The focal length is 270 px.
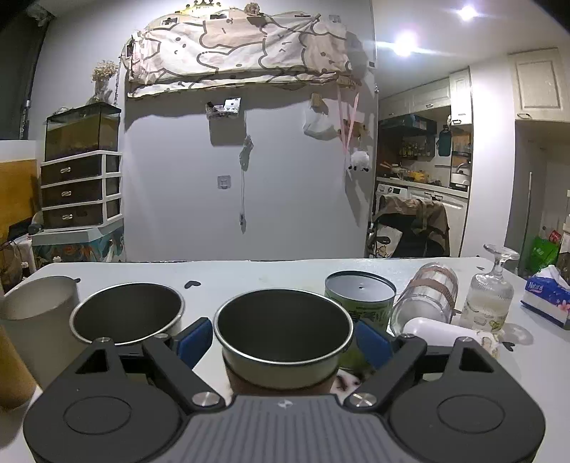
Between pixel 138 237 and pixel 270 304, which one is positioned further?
pixel 138 237

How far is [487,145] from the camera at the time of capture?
4.346ft

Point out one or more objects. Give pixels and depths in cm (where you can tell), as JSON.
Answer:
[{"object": "green can", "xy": [360, 296], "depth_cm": 23.6}, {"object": "brown sleeve", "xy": [279, 387], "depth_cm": 12.6}, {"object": "inverted stemmed glass", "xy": [490, 296]}, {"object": "white table", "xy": [249, 274], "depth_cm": 47.3}, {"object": "beige cup", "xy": [39, 310]}, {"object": "tissue box", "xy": [547, 297]}]

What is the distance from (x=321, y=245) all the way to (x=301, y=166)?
14.19 inches

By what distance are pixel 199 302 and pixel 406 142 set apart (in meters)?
3.482

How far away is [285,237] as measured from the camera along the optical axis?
1142 millimetres

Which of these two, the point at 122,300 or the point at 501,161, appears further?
the point at 501,161

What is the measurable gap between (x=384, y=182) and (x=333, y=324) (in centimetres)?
312.4

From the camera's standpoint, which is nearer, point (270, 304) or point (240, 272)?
point (270, 304)

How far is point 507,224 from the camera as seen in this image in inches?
49.09

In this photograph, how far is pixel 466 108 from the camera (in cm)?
143.5

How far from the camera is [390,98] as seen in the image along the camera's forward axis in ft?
8.347

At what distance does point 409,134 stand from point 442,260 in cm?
286.5

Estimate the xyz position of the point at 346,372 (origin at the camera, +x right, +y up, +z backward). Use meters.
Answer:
(0.063, -0.113, -0.246)

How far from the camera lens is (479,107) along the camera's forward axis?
4.240 ft

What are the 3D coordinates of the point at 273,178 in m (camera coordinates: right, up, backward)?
(-0.043, 0.336, -1.059)

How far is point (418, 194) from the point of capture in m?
2.270

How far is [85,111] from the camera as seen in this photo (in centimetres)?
67.2
